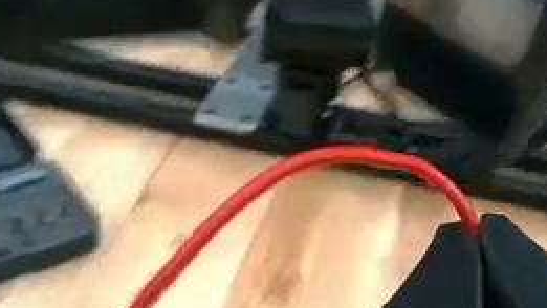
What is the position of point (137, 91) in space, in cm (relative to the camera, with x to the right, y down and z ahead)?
(-11.7, -5.7, 64.4)

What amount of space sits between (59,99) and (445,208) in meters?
0.344

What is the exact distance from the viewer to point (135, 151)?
1.947 ft

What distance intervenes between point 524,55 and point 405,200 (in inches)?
18.95

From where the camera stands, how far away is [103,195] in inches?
21.55

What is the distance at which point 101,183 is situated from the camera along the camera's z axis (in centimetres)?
55.9

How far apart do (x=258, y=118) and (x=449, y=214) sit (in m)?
0.184

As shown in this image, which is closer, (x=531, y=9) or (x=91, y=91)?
(x=531, y=9)

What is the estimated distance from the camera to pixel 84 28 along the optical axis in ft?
0.407

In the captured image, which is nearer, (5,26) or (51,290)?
(5,26)

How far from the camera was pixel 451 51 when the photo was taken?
3.91 inches

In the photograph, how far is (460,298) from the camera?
0.073 meters

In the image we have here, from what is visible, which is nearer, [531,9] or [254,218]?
[531,9]

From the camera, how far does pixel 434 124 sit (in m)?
0.615

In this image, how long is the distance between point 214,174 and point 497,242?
49.2 cm

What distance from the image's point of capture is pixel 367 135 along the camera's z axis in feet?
1.961

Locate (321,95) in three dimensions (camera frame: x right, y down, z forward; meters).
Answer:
(0.042, -0.049, 0.570)

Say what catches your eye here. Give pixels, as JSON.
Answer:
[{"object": "free red wire", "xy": [237, 200]}]
